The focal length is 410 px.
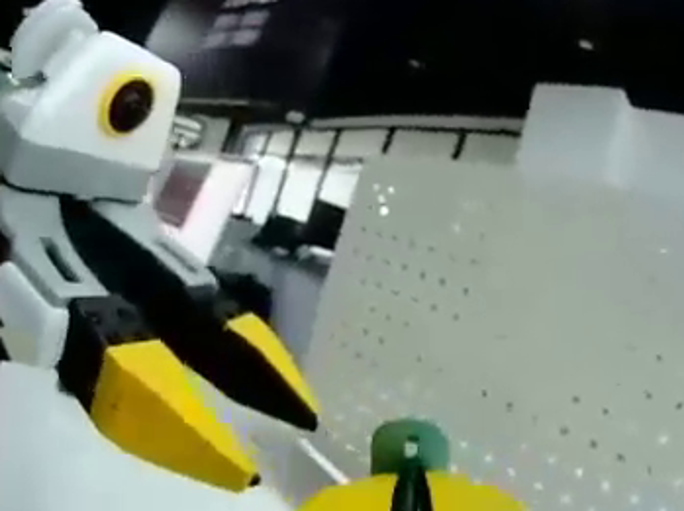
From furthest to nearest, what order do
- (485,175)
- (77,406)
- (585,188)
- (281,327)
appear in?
(281,327) → (77,406) → (485,175) → (585,188)

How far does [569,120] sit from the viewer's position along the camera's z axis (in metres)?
2.52

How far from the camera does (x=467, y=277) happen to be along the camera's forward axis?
0.35 m

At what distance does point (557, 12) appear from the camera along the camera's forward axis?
6.796 feet

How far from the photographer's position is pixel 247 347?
0.499 ft

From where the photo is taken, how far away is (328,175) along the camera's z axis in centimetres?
527.9

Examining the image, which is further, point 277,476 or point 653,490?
point 277,476

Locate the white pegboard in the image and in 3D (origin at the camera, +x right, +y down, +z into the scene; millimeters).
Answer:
(661, 384), at (215, 87, 211)

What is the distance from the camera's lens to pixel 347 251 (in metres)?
0.48

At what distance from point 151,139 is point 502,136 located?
3905 millimetres

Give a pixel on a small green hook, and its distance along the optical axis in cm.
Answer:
(406,449), 12.2 cm

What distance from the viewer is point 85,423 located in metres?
0.37

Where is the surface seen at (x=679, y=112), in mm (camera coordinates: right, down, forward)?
(2264, -1061, 2049)

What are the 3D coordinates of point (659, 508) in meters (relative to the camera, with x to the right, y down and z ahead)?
(0.214, 0.178, 0.185)

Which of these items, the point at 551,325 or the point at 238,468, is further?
the point at 551,325

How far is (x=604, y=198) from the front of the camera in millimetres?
269

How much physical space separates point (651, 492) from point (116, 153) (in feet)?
1.21

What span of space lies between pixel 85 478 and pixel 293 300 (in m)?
2.21

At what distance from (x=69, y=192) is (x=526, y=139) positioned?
3093 millimetres
